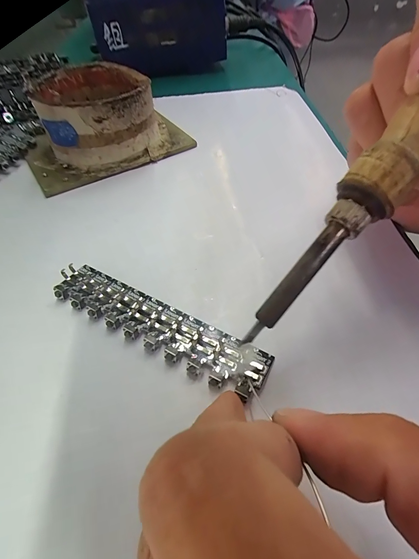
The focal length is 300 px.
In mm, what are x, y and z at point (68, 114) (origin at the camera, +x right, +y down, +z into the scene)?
(-90, -105, 191)

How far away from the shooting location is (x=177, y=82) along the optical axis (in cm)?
35.7

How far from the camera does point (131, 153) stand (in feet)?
0.723

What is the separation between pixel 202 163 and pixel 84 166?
17.1cm

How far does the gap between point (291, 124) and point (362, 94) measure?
26.0cm

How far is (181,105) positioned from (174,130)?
74mm

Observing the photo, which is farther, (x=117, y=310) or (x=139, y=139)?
(x=139, y=139)

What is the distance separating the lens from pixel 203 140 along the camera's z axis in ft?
1.095

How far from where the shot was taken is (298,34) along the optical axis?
1003 millimetres

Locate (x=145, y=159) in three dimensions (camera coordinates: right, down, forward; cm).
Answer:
(-4.9, -9.2, 22.8)

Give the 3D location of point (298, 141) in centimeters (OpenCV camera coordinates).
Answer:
(11.3, -17.6, 38.3)

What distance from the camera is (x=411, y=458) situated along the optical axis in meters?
0.063

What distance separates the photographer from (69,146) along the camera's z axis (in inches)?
8.31

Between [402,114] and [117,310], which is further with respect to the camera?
[117,310]

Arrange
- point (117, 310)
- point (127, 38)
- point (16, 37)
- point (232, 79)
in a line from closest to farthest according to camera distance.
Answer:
1. point (117, 310)
2. point (127, 38)
3. point (232, 79)
4. point (16, 37)

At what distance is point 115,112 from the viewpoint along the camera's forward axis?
7.69 inches

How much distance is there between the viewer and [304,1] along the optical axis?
96.4cm

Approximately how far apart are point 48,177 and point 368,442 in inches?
9.33

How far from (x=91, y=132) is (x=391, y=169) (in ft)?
0.600

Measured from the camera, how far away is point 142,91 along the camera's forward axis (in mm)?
205

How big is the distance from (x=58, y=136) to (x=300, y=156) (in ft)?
0.996

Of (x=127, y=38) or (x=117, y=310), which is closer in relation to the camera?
(x=117, y=310)

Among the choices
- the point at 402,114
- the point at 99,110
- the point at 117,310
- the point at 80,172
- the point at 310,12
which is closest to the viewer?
the point at 402,114
